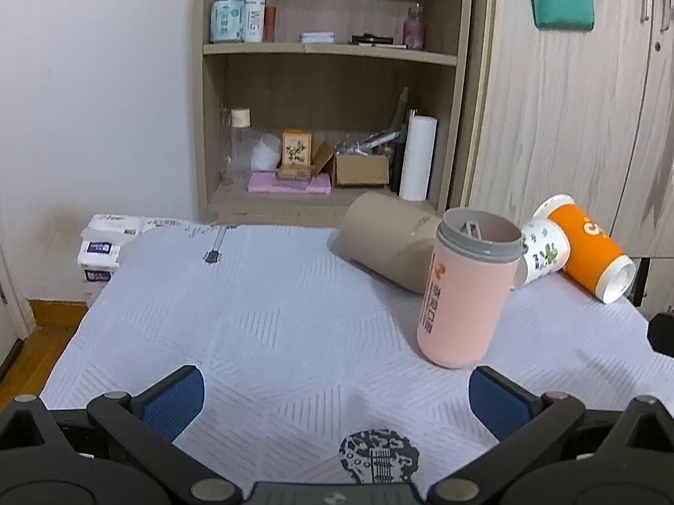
(1) When the pink cup at (473,267) is moved to the orange cup at (597,264), does it go right or left in the photo?
Solution: right
(2) Is the beige cup at (387,234) positioned on the right or on the left of the orange cup at (597,264), as seen in the image?
Solution: left
(3) Is the orange cup at (597,264) farther from or closer to the camera than the pink cup at (473,267)? State which.
Solution: farther
(4) With respect to the camera, is the pink cup at (473,267) moved farther or closer when it's brought to the beige cup at (387,234)?
Solution: farther
